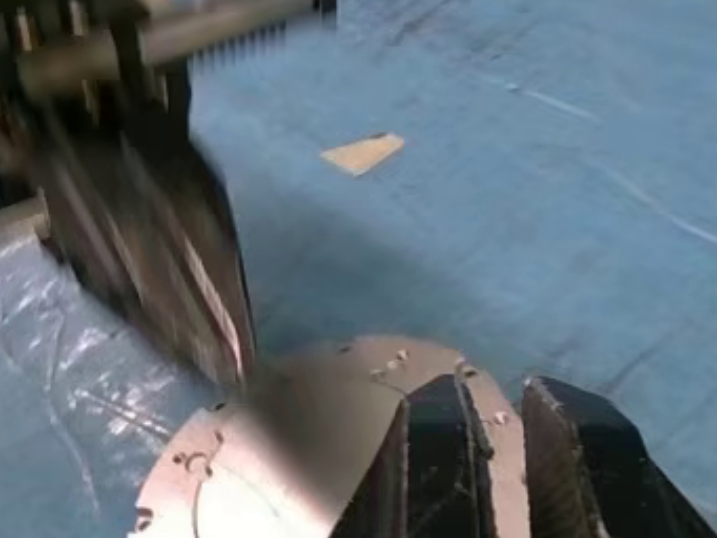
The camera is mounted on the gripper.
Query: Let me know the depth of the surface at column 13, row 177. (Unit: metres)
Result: 0.167
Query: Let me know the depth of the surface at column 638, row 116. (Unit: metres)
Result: 0.289
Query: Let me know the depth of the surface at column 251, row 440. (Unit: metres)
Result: 0.202
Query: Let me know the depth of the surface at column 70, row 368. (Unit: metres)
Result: 0.290
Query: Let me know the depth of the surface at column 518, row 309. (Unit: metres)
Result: 0.245
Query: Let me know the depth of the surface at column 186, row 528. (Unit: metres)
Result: 0.204
